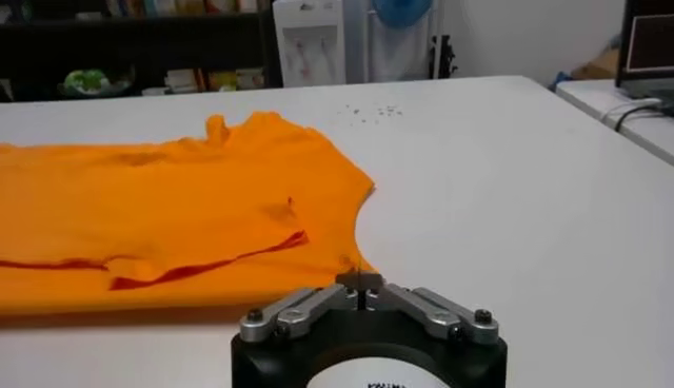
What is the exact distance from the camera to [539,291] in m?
0.25

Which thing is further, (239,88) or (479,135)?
(239,88)

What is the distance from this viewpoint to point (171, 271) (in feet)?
0.90

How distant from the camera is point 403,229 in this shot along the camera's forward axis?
0.31 metres

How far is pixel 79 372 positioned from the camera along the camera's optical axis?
216 millimetres

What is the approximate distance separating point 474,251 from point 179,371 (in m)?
0.23

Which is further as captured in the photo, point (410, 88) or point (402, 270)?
point (410, 88)

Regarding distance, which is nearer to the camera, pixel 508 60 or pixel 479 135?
pixel 479 135

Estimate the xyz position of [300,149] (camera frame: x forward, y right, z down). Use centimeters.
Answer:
(44.3, -5.1, -6.1)

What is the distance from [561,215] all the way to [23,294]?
452mm

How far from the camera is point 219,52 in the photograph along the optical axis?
6.188ft

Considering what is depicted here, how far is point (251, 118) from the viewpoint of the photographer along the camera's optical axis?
1.706 feet

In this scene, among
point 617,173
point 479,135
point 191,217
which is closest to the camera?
point 191,217

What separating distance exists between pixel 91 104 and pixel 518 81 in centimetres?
82.2

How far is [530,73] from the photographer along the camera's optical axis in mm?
1894

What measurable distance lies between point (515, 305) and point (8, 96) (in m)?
2.38

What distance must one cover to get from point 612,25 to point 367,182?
2.12 m

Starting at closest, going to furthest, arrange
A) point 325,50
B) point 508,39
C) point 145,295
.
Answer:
point 145,295, point 325,50, point 508,39

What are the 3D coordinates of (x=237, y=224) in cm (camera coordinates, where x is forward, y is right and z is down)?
(32.5, -9.7, 2.4)

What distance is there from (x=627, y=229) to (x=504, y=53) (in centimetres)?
184.8

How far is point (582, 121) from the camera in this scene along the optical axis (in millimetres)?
482

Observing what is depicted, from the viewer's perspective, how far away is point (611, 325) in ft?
0.73

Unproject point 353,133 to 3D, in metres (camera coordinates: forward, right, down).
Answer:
(0.493, 0.018, -0.091)
